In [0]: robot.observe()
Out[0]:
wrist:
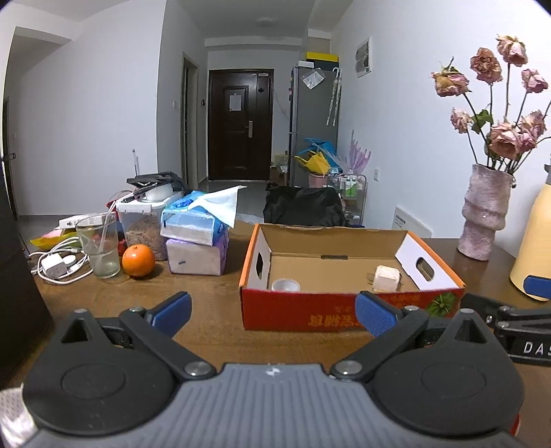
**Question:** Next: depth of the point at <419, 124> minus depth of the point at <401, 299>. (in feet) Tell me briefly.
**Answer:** by 2.9 ft

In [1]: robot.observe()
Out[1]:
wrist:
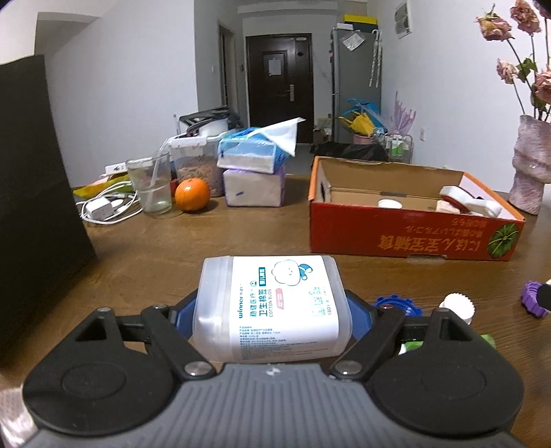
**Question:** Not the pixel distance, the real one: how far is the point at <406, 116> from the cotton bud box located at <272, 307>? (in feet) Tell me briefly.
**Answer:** About 7.5 ft, straight-line.

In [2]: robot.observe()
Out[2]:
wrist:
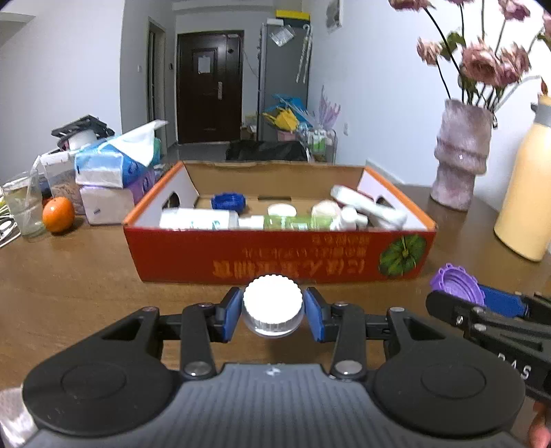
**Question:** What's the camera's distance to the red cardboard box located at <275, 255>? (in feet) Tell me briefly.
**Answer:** Roughly 0.8 ft from the viewpoint.

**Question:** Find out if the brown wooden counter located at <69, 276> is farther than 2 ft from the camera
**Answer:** No

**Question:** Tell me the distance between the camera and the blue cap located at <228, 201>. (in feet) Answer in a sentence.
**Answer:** Its depth is about 1.3 ft.

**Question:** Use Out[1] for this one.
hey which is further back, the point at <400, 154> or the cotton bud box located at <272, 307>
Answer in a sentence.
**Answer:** That would be the point at <400, 154>.

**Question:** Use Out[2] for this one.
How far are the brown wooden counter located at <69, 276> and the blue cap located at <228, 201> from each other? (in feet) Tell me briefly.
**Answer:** About 0.9 ft, straight-line.

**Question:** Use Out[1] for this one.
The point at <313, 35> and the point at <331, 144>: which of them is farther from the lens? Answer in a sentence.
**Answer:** That's the point at <313, 35>.

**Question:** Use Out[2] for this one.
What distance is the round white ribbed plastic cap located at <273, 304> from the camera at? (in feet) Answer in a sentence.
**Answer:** I'd say 0.5 ft.

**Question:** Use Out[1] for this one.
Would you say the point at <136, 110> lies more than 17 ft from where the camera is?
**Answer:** No

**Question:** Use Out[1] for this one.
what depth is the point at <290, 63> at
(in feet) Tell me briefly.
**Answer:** About 12.6 ft from the camera.

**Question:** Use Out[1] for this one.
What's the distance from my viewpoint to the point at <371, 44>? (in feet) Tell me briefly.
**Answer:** Looks like 7.2 ft.

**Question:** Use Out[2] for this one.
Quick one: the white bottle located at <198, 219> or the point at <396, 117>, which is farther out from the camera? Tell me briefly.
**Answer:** Probably the point at <396, 117>.

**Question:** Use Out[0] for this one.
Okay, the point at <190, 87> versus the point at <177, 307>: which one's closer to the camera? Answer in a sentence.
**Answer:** The point at <177, 307> is closest.

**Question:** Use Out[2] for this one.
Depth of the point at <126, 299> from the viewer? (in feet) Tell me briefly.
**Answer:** Approximately 0.7 ft.

